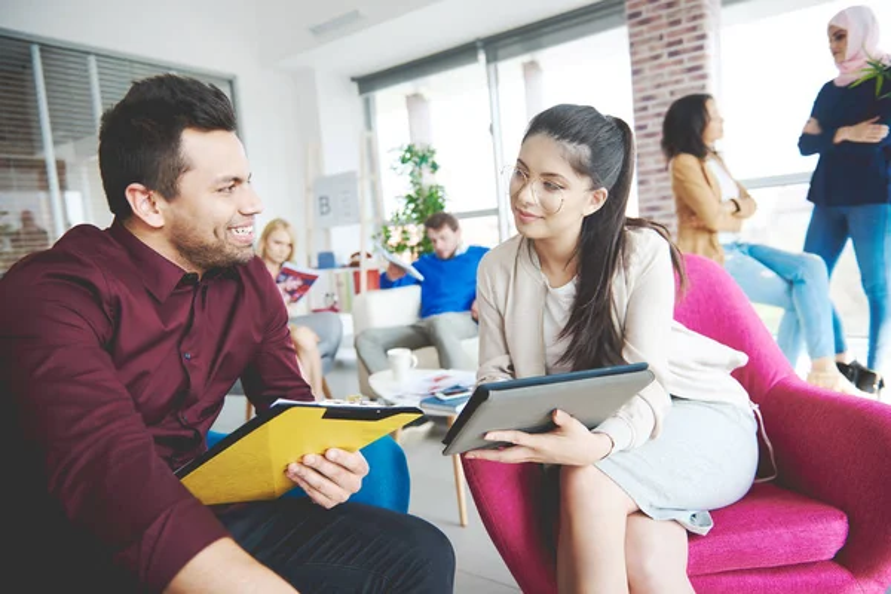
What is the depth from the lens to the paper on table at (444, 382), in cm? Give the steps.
Edge pixels: (405, 383), (475, 381)
Actual size parallel to the image plane ≈ 28.0 cm
Size in the image = √((475 - 405)² + (383 - 381)²) = 70 px
Focal length ≈ 600 px
Depth = focal length × actual size / size in the image = 600 × 28.0 / 70 = 240.0 cm
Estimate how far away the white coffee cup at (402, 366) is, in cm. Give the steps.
Edge pixels: (402, 348), (402, 381)
Actual size parallel to the image plane ≈ 13.7 cm
Size in the image = 381 - 348 = 33 px
Depth = focal length × actual size / size in the image = 600 × 13.7 / 33 = 249.1 cm
